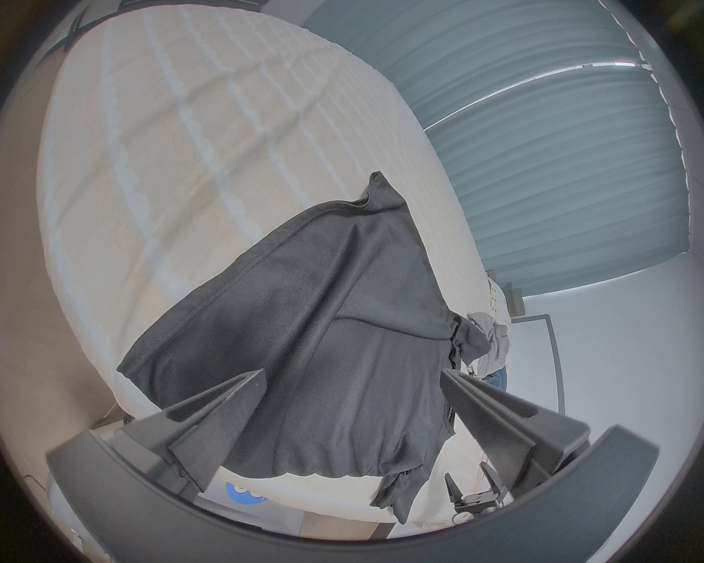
How far is the spot at x=345, y=350 away from the spot at x=448, y=375?
(a) 1.3in
(b) 4.9in
(c) 9.6in
(d) 2.5in
Answer: b
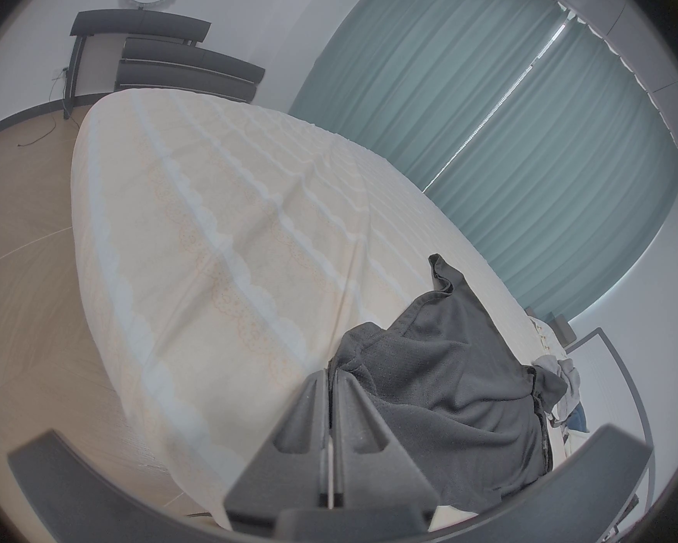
How far is the spot at x=479, y=266 away from the spot at x=335, y=331?
(a) 15.8in
(b) 3.5in
(c) 33.4in
(d) 7.5in
Answer: c
